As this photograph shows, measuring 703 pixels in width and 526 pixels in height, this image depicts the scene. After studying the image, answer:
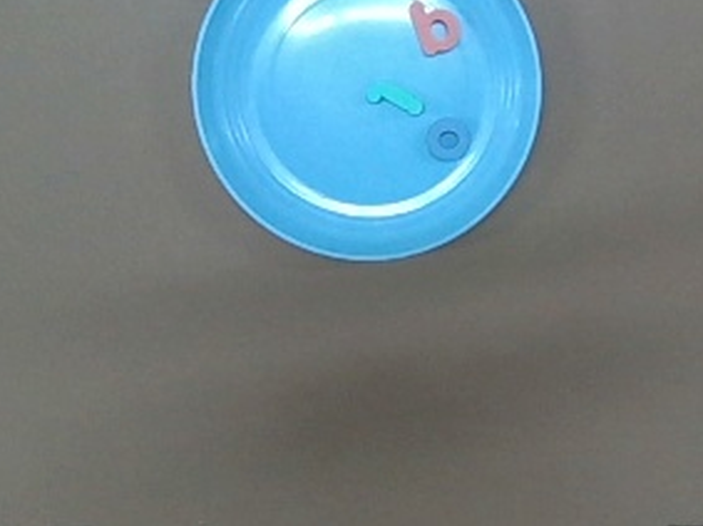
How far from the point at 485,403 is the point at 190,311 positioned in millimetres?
190

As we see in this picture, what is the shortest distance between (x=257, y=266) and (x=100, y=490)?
0.573 ft

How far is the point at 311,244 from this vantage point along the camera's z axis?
0.568 metres

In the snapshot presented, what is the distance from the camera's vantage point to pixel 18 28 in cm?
57.0

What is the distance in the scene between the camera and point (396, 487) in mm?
618

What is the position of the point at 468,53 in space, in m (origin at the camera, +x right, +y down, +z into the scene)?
(0.068, -0.122, 0.551)

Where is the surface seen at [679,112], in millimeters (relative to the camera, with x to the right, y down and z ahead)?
(197, -90, 557)

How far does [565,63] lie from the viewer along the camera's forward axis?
55.5cm

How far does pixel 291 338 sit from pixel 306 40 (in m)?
0.181

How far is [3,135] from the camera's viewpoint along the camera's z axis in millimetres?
584

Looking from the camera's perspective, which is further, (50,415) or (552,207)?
(50,415)

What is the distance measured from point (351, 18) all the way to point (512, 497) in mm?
314

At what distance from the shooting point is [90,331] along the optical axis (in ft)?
1.993

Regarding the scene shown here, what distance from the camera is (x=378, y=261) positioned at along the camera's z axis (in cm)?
58.7

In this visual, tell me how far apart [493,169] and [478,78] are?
0.055m

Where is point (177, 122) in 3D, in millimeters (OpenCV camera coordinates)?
(-102, -84, 577)

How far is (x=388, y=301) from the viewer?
0.592 m

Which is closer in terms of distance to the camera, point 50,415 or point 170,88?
point 170,88

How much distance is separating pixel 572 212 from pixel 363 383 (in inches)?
6.53

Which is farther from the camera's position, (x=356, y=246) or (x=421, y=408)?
(x=421, y=408)

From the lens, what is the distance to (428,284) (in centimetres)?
58.9
